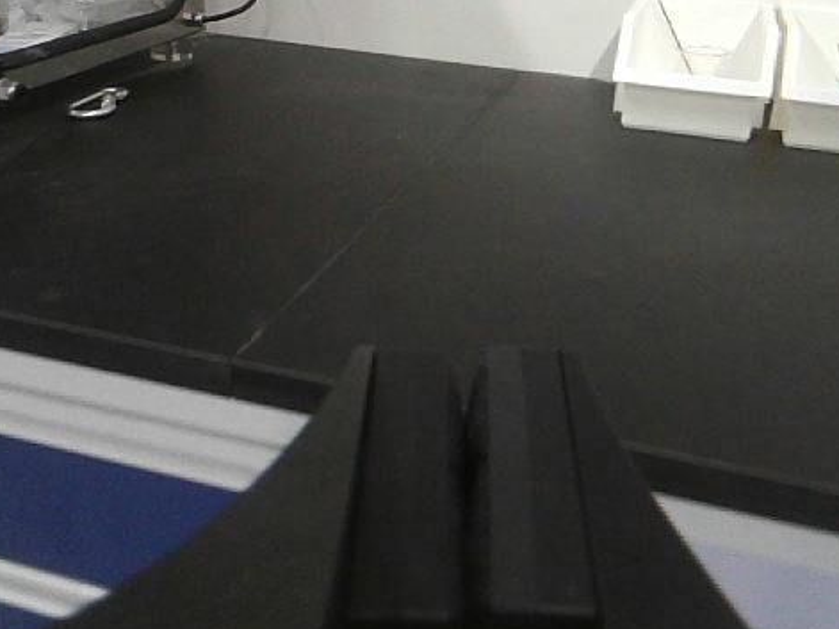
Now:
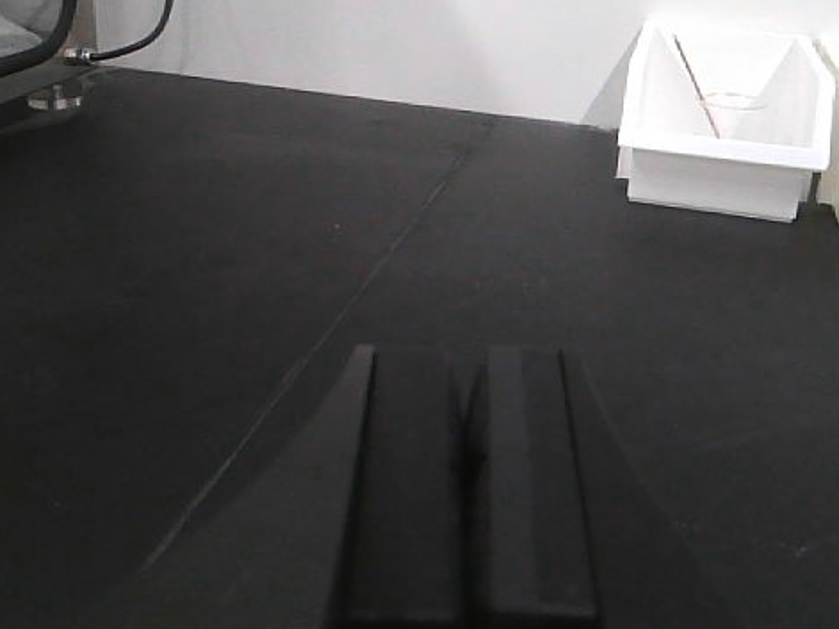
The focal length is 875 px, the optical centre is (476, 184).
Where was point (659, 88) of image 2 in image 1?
[648, 40]
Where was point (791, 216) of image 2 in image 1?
[746, 137]
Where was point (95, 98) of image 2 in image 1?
[200, 55]
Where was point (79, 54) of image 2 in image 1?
[193, 17]
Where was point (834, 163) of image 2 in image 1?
[776, 91]
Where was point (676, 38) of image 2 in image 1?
[660, 1]
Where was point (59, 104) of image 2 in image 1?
[175, 57]
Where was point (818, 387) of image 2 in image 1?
[740, 228]
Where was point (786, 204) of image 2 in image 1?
[742, 128]
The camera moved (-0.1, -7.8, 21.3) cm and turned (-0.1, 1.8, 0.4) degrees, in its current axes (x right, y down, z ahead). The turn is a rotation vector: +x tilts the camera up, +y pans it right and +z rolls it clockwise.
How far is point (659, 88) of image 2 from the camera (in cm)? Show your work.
Match in image 1: (648, 40)
Lens distortion: small
Without the rotation = (648, 40) rotated by (0.1, -1.8, -0.4) degrees = (619, 38)
Disparity in y = 38 − 88 = -50 px
Pixels from centre = 38 − 184 = -146 px
Depth = (focal length × move down − pixels from centre × move ahead) / disparity = (875 × (-7.8) − (-146) × 21.3) / (-50) = (-6825 − (-3109.8)) / (-50) = -3715.2 / (-50) = 74.3 cm
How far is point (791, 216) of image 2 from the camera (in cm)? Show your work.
Match in image 1: (746, 137)
Lens distortion: small
Without the rotation = (746, 137) rotated by (0.1, -1.8, -0.4) degrees = (716, 134)
Disparity in y = 134 − 216 = -82 px
Pixels from centre = 134 − 184 = -50 px
Depth = (focal length × move down − pixels from centre × move ahead) / disparity = (875 × (-7.8) − (-50) × 21.3) / (-82) = (-6825 − (-1065)) / (-82) = -5760 / (-82) = 70.2 cm
